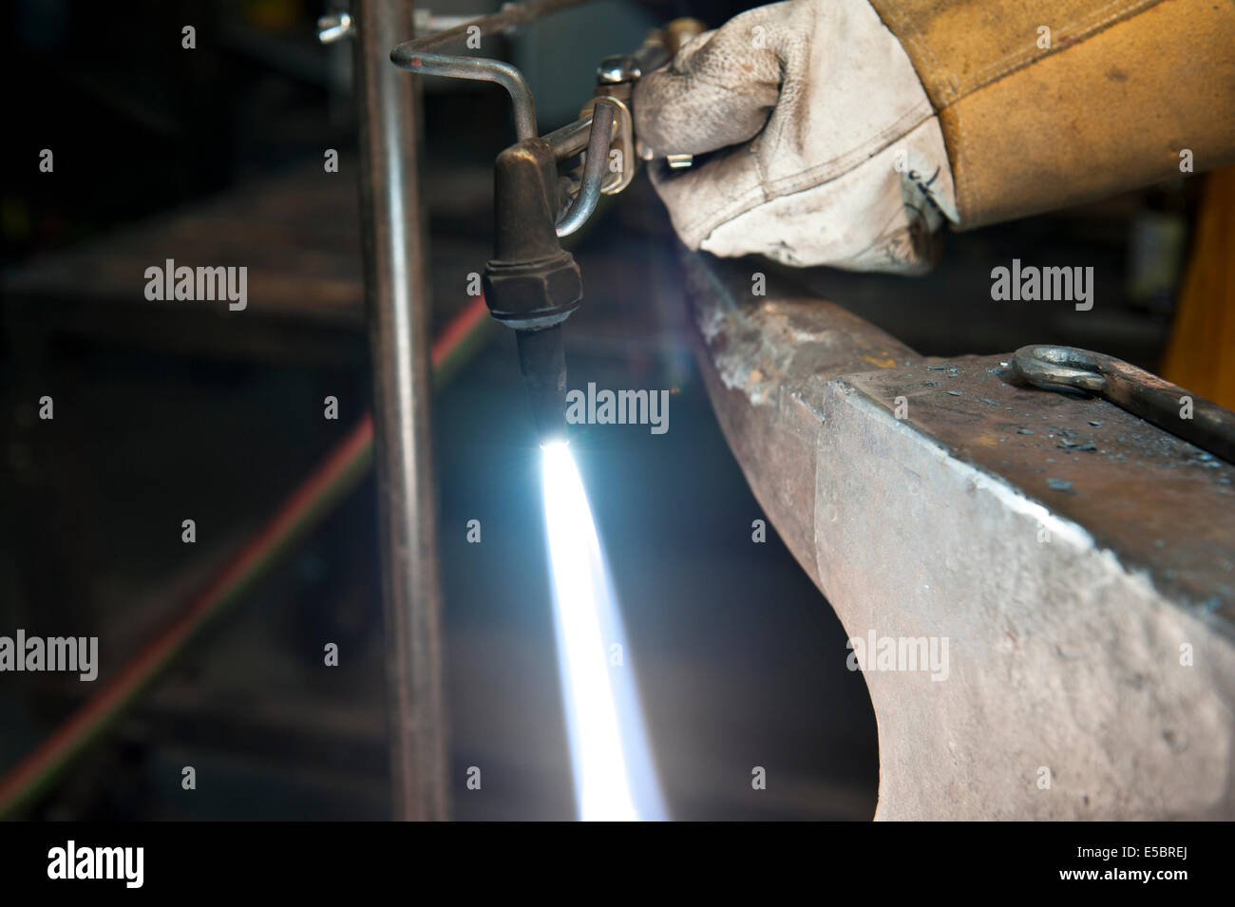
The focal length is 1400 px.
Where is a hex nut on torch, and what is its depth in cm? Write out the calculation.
Location: (534, 292)
Endpoints: (485, 296), (581, 285)
Size in the image = √((581 − 485)² + (296 − 285)²) = 97 px
Actual size ≈ 3.3 cm
Distance = focal length × actual size / size in the image = 1400 × 3.3 / 97 = 47.6 cm
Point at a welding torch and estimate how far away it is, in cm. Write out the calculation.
Location: (550, 200)
Endpoints: (542, 444), (605, 60)
Size in the image = √((605 − 542)² + (444 − 60)²) = 389 px
Actual size ≈ 14.1 cm
Distance = focal length × actual size / size in the image = 1400 × 14.1 / 389 = 50.7 cm
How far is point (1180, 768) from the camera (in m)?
0.389
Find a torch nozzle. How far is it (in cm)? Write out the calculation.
Location: (544, 380)
Endpoints: (539, 330), (552, 442)
Size in the image = √((552 − 539)² + (442 − 330)²) = 113 px
Actual size ≈ 4.1 cm
Distance = focal length × actual size / size in the image = 1400 × 4.1 / 113 = 50.8 cm
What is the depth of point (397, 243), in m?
0.614
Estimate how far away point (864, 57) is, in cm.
56.2
